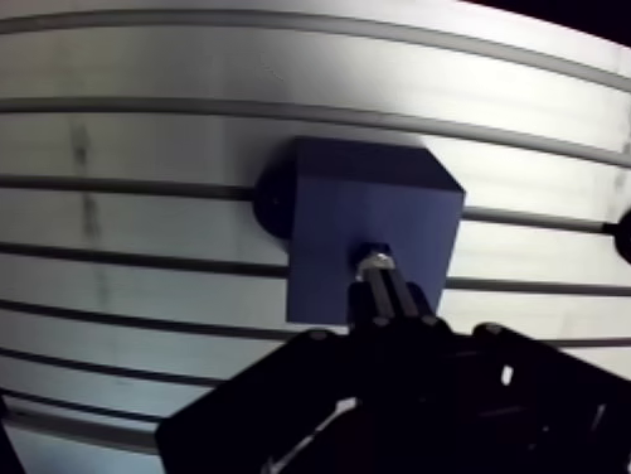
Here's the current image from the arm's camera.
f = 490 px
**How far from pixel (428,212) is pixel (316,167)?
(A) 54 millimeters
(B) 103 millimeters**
A

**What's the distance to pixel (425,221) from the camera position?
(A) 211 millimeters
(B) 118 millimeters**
A

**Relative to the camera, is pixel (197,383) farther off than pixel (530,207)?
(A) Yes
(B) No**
A

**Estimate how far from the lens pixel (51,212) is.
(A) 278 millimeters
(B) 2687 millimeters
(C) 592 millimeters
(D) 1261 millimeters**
A

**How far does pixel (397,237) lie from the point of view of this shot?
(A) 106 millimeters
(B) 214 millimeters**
B

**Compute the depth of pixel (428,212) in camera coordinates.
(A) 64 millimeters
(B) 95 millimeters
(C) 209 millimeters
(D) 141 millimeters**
C

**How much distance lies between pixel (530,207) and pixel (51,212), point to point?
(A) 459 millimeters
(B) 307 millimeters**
B

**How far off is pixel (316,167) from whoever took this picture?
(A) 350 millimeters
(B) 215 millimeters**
B

